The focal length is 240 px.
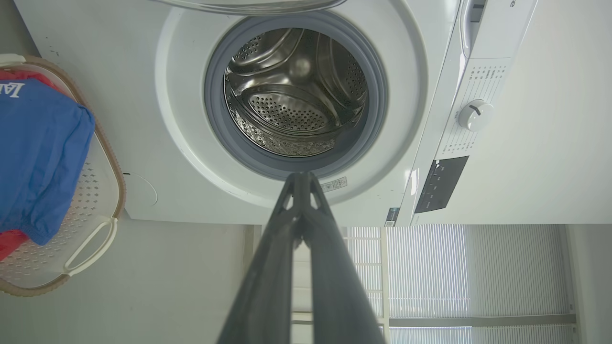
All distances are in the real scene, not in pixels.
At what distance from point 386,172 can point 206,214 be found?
44.8 centimetres

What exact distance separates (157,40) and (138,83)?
9.2cm

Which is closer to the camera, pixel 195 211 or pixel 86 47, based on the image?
pixel 86 47

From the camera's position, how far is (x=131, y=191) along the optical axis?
566 mm

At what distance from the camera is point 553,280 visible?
5.015 ft

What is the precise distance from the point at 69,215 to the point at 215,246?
904 millimetres

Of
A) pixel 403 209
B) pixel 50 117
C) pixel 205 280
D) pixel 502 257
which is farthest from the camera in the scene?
pixel 502 257

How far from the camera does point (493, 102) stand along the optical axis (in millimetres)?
418

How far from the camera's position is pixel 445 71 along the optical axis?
0.385m

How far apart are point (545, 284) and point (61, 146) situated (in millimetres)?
2538

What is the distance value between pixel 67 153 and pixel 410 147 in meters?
0.596

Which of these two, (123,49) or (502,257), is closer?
(123,49)

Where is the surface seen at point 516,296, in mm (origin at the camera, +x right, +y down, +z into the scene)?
(1480, 926, 1551)

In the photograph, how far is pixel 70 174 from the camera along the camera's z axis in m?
0.366

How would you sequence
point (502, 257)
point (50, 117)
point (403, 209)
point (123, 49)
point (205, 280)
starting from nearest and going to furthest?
point (50, 117) → point (123, 49) → point (403, 209) → point (205, 280) → point (502, 257)

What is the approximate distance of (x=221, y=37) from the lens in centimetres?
39.1

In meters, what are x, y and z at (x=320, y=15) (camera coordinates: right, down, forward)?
(0.025, -0.229, 0.355)

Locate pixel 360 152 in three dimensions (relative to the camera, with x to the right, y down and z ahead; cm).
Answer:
(11.8, -2.6, 49.4)

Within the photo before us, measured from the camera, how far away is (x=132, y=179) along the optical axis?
54.8 cm

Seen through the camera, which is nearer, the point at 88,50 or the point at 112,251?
the point at 88,50

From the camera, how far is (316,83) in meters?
0.448

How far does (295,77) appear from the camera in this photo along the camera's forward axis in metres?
0.448

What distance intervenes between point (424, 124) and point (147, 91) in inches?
20.33
